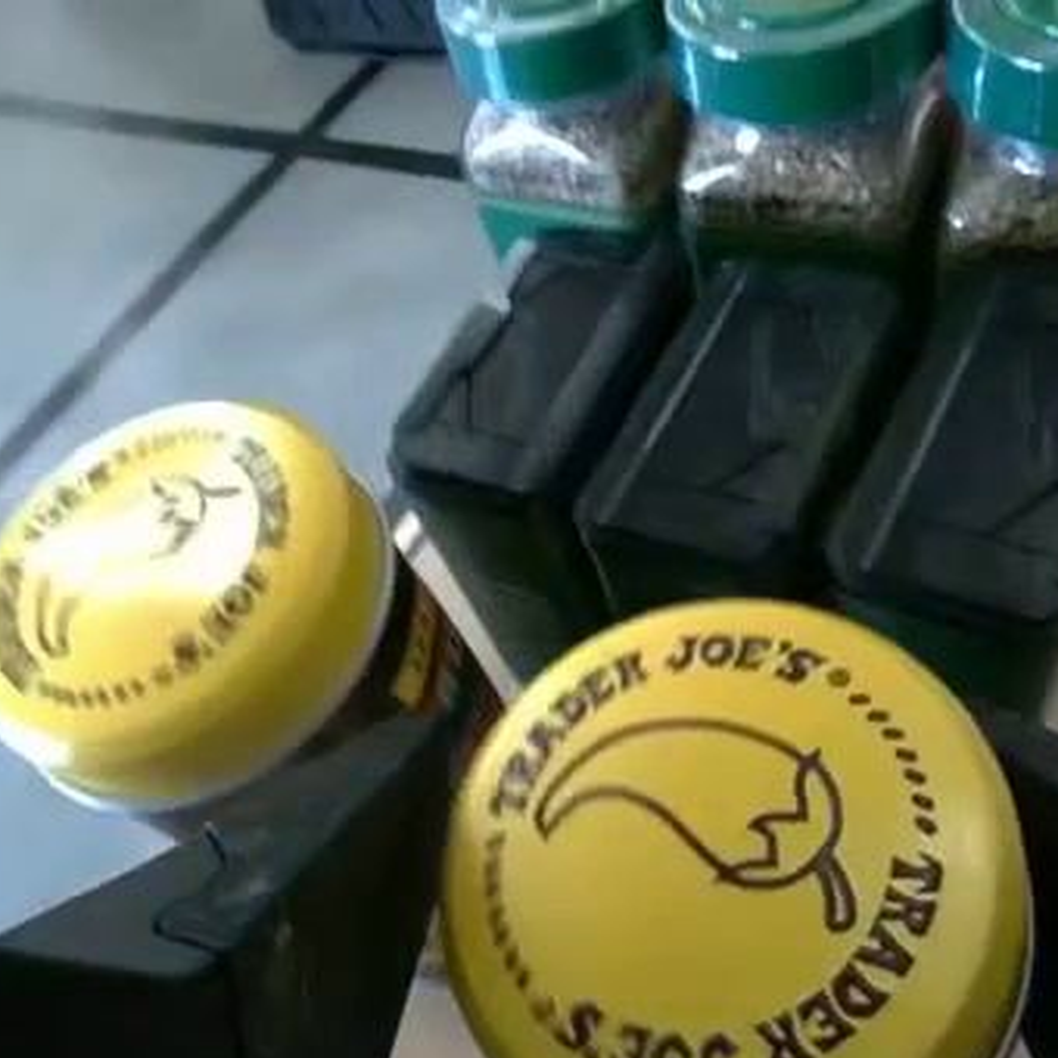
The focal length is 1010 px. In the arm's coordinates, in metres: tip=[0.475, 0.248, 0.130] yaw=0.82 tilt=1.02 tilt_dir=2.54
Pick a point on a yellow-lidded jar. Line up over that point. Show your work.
Yellow-lidded jar: at (739, 863)
Spot straight below the gripper: (696, 746)
Error right in the image: about 0.006 m
Error up in the image: about -0.023 m
Image right, in the arm's axes = (cos(yaw), sin(yaw)) = (cos(0.82), sin(0.82)) = (0.682, 0.731)
Image up, in the arm's axes = (-sin(yaw), cos(yaw)) = (-0.731, 0.682)
Move = error right * image right + error up * image up = 0.006 * (0.682, 0.731) + (-0.023) * (-0.731, 0.682) = (0.021, -0.011) m
New position = tip + move = (0.475, 0.248) + (0.021, -0.011) = (0.496, 0.237) m
Length of the move = sqrt(0.021^2 + (-0.011)^2) = 0.024 m
Lined up before moving (within 0.02 m)? 0.024 >= 0.02, so no
